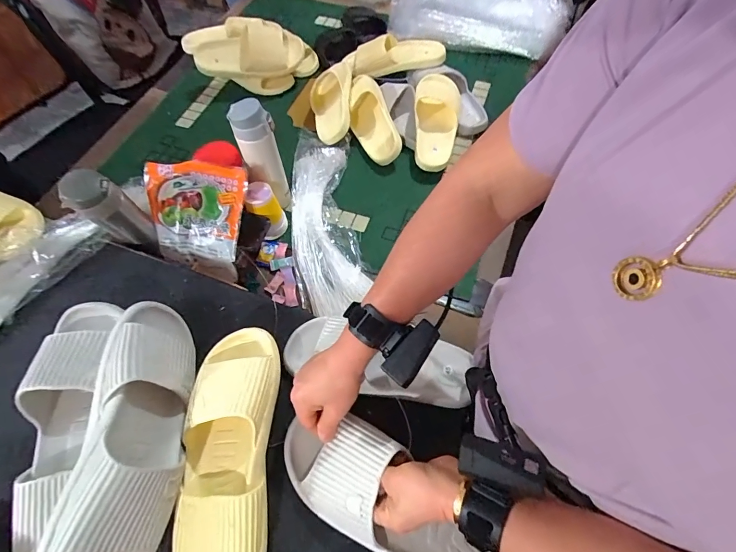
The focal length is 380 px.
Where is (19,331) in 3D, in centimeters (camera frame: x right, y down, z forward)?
(-50.5, 8.0, 54.6)

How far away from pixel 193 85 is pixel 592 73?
100.6cm

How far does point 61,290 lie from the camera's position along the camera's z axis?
56.1 cm

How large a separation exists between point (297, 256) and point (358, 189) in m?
0.21

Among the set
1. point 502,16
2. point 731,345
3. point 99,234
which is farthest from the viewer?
point 502,16

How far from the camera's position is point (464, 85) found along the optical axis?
3.043 feet

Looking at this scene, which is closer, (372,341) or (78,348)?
(372,341)

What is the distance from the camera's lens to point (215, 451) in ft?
1.42

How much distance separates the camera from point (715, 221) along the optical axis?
0.566ft

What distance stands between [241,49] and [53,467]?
2.955 ft

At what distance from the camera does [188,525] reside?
1.300ft

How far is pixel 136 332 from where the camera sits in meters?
0.45

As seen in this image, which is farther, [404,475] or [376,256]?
[376,256]

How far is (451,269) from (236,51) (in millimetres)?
896

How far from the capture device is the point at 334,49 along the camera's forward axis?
1.02m

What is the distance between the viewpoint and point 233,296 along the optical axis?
1.946 ft

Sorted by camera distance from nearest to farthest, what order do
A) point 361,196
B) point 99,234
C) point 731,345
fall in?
point 731,345
point 99,234
point 361,196

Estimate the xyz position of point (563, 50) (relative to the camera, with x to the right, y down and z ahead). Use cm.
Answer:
(13.8, -15.9, 26.5)

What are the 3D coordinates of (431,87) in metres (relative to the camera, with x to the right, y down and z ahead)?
(0.148, -0.437, 0.873)

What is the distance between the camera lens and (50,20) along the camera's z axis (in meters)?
1.15

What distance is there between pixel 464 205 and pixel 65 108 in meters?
2.36

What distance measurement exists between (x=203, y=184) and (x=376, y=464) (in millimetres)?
517

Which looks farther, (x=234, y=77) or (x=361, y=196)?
(x=234, y=77)
